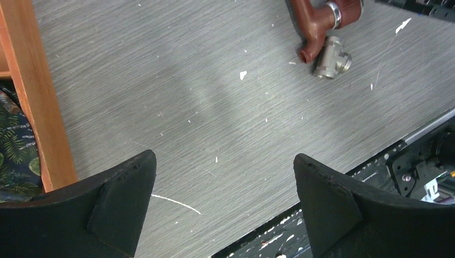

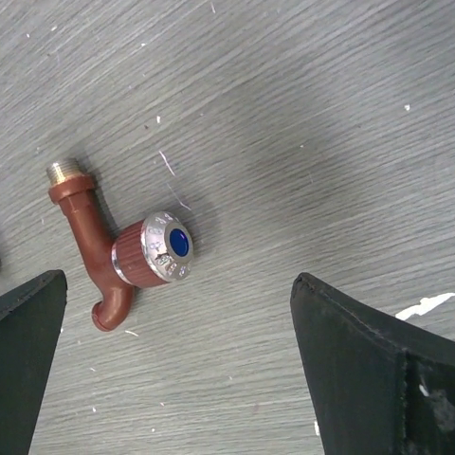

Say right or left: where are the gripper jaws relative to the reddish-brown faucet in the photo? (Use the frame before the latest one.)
Left

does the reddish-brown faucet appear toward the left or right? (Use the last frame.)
Left

